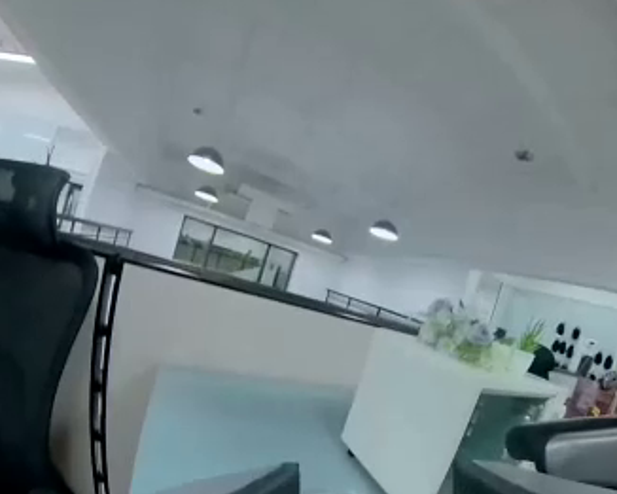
what is distance of the spot at (209, 462) to the camera
(Unit: cm)
~37.2 centimetres.
what is distance of the spot at (277, 349) to the camera
(Unit: cm)
~83.6 centimetres.
what is distance of the spot at (441, 443) to the camera
(Unit: cm)
~29.4 centimetres.
what is distance of the spot at (424, 159) to the camera
(Unit: cm)
~413.1 centimetres.
what is distance of the spot at (218, 313) to the camera
(Unit: cm)
~78.0 centimetres.
what is distance of the spot at (602, 286) to the camera
(Unit: cm)
~225.9 centimetres.
What's the camera's distance to the spot at (616, 175)? (Unit: cm)
~235.2 centimetres.
Estimate the real-world distance between the spot at (277, 349) and the spot at (209, 462). (Unit: cm)
~47.1 centimetres.
